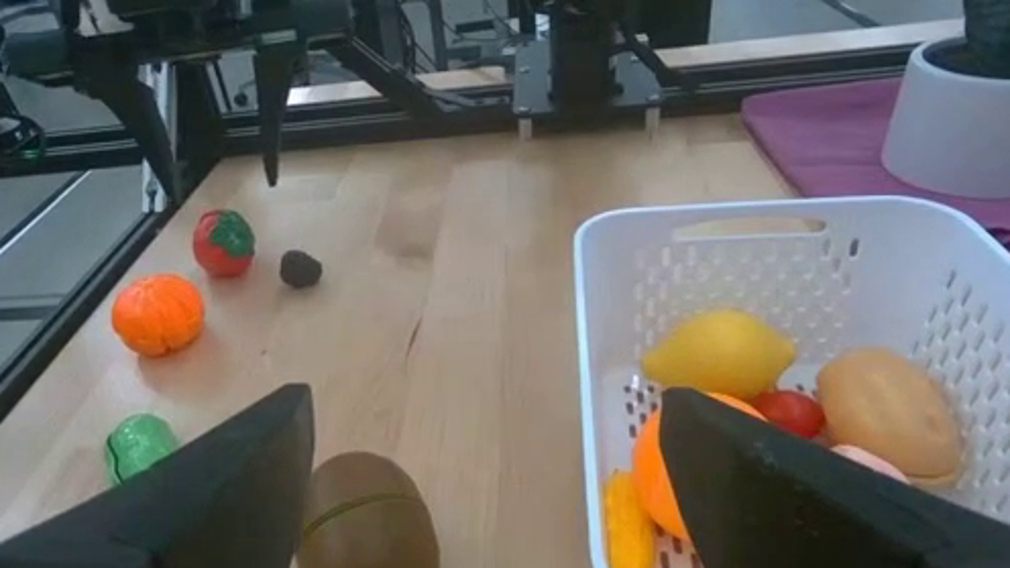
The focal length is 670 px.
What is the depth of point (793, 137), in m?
0.49
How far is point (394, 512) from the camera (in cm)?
23.4
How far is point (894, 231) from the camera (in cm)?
26.9
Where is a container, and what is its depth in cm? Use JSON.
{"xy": [862, 269], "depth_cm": 28.5}
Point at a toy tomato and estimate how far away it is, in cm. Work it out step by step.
Pixel: (222, 233)
Edges: (223, 210), (223, 275)
Size in pixels = 275 − 210 = 65 px
Physical size ≈ 4.4 cm
Distance = focal length × physical size / size in pixels = 670 × 4.4 / 65 = 45.4 cm
